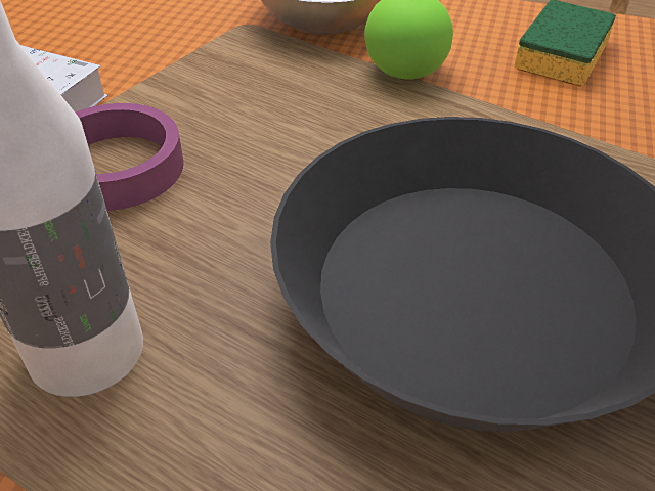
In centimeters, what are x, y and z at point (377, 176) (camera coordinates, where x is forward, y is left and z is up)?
(45.8, -3.3, 4.6)

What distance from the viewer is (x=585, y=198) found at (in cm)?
44.2

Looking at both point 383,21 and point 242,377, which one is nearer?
point 242,377

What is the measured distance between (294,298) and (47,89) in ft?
0.494

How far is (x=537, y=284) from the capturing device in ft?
1.339

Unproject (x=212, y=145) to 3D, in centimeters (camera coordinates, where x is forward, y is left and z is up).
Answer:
(51.6, 8.6, 7.4)

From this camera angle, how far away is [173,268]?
42.4cm

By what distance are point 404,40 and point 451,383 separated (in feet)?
0.977

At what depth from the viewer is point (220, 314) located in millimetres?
397

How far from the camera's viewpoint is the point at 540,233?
441 mm

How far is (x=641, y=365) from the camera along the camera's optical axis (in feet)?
1.142

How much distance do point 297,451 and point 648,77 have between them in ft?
1.538

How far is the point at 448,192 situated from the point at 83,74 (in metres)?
0.294

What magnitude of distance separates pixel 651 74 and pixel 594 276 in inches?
11.15

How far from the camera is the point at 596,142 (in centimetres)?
52.2

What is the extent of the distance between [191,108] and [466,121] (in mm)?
222

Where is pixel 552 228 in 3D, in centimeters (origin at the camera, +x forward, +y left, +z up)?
(44.5, -14.8, 1.1)

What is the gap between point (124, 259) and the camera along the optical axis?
1.409 feet

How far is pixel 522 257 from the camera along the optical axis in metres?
0.425
